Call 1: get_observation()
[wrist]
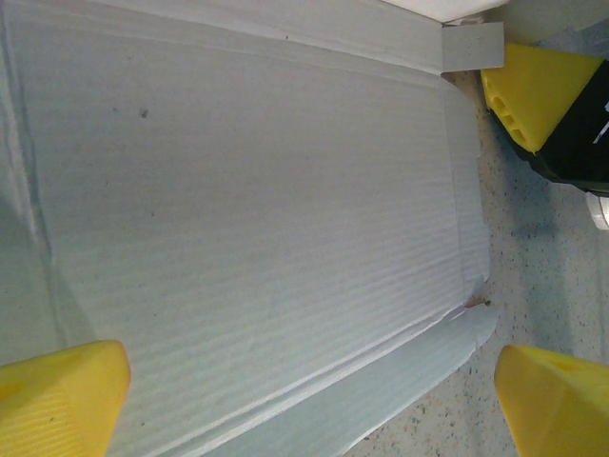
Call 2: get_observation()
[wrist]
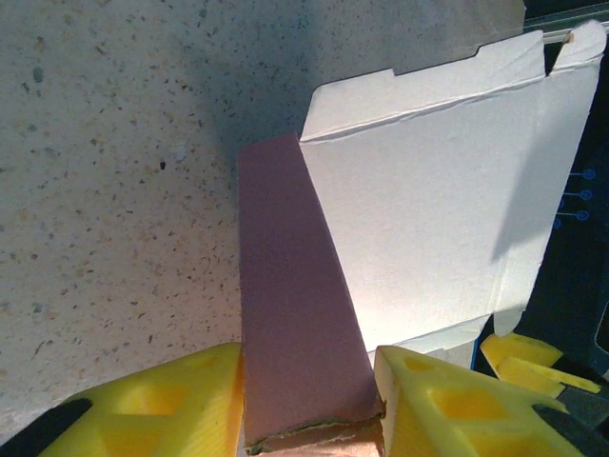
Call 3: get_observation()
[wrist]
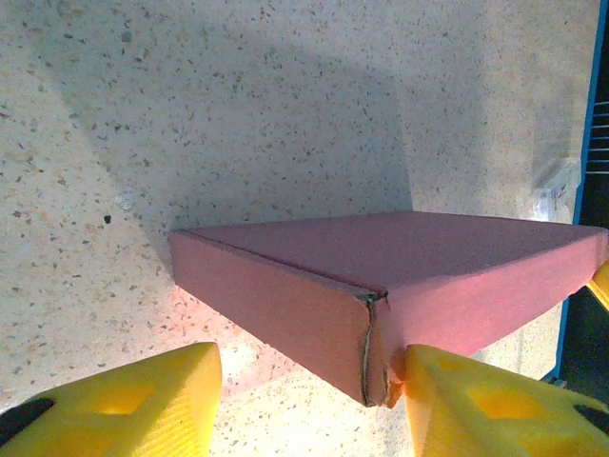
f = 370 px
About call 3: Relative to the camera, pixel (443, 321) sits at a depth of 104 millimetres.
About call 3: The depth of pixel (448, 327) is 106 millimetres.
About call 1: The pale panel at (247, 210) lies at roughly 124 millimetres from the camera.
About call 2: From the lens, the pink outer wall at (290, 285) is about 102 millimetres away.
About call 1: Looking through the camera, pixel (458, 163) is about 210 millimetres away.
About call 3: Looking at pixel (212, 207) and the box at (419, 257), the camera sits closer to the box at (419, 257).
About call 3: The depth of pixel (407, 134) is 290 millimetres.
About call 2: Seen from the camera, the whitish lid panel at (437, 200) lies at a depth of 211 millimetres.
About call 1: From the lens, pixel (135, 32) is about 103 millimetres away.
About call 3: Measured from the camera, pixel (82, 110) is 153 millimetres away.
